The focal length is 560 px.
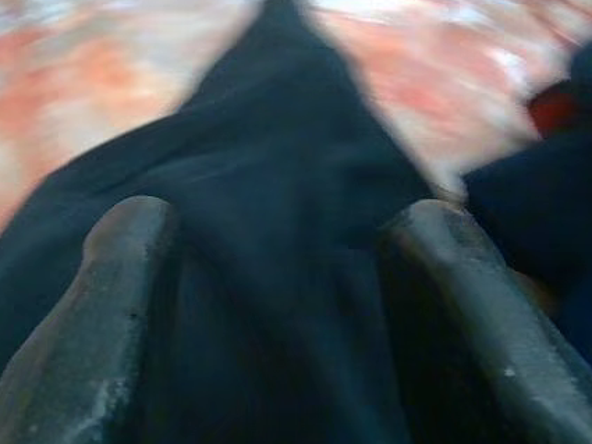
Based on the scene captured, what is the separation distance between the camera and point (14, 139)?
238 mm

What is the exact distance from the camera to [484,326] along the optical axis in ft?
0.22

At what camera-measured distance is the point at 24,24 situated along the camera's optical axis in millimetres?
336

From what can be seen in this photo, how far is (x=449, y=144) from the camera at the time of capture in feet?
0.87

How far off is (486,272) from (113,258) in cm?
4.8

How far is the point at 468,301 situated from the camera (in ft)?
0.23

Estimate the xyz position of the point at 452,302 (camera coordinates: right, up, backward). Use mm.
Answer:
(19, -10, -72)

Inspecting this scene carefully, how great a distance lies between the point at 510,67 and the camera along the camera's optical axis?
1.104 ft

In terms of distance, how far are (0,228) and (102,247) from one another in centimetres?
13.9

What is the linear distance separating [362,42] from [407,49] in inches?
1.08

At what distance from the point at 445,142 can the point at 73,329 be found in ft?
0.76

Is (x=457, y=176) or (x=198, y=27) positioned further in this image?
(x=198, y=27)

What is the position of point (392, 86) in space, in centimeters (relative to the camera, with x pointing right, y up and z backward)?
(5.2, 7.3, -30.7)

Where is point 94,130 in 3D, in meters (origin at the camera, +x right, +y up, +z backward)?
(-0.093, 0.042, -0.248)

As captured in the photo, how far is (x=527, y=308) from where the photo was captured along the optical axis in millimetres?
69

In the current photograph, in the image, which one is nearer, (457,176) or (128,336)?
(128,336)

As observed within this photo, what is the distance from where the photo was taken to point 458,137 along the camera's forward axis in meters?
0.27

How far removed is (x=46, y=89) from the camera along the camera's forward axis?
0.897 feet

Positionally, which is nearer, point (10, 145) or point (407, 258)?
point (407, 258)

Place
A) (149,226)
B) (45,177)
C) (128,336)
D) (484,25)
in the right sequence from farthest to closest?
(484,25) → (45,177) → (149,226) → (128,336)

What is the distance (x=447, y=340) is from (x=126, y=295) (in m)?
0.04

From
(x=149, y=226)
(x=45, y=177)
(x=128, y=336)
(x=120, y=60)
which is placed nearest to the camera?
(x=128, y=336)
